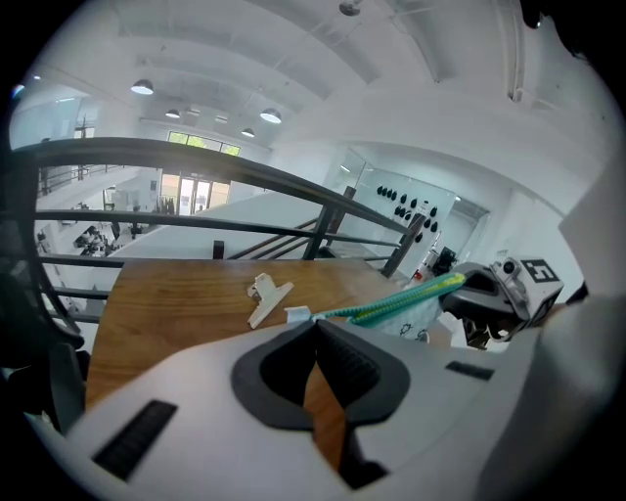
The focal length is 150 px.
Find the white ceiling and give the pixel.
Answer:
(391,58)

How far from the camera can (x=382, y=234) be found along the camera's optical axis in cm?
395.7

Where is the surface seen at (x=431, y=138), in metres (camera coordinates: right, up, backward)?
(1.681, 1.561, -1.451)

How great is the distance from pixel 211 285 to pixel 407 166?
15.157 ft

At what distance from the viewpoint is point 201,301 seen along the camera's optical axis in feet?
0.843

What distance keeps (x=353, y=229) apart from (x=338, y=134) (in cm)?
274.0

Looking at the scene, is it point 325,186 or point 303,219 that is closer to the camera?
point 303,219

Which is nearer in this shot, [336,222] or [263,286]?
[263,286]

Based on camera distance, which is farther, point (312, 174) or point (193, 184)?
point (193, 184)

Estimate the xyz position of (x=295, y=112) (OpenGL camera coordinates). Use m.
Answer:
(-0.606, 4.696, -3.971)

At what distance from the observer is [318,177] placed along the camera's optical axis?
360.2 centimetres

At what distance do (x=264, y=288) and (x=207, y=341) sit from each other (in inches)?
6.42

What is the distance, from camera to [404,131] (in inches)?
68.57

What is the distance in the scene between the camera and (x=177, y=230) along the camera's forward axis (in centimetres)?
149.5

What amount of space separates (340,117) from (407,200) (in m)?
2.673

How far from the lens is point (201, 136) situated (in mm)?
4069

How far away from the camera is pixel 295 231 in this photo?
2.302 feet

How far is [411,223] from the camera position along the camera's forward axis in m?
1.773
